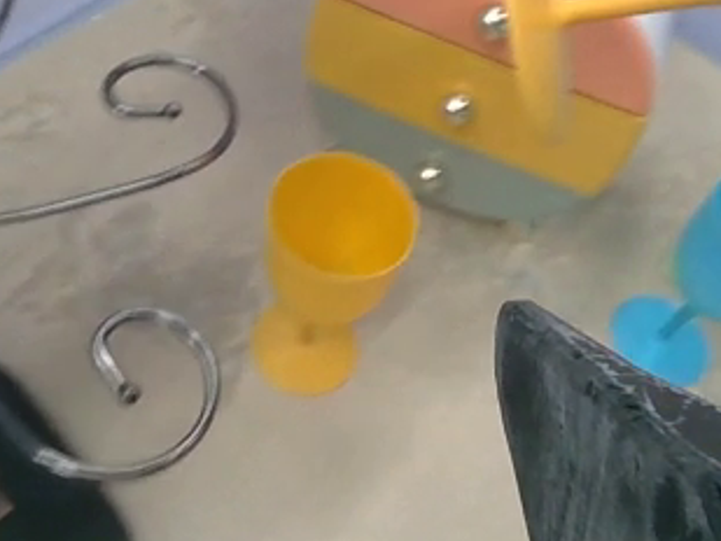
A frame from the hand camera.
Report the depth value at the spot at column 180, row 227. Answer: Around 0.669 m.
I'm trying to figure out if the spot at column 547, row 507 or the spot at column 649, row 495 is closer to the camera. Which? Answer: That's the spot at column 649, row 495.
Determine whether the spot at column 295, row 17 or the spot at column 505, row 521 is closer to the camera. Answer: The closer one is the spot at column 505, row 521.
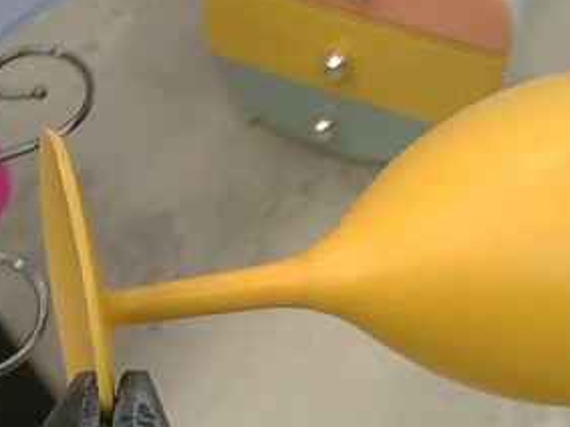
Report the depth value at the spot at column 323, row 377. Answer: Around 0.614 m.
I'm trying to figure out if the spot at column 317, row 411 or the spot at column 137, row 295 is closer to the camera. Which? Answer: That's the spot at column 137, row 295.
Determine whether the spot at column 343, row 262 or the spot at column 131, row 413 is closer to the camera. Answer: The closer one is the spot at column 131, row 413.
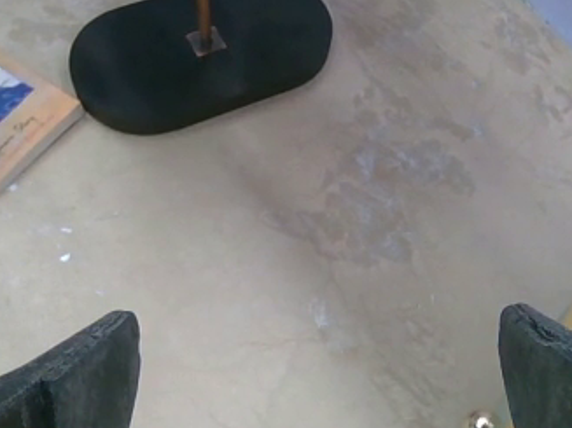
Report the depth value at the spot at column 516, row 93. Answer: Around 0.593 m.
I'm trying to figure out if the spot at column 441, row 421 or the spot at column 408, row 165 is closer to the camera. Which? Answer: That's the spot at column 441, row 421.
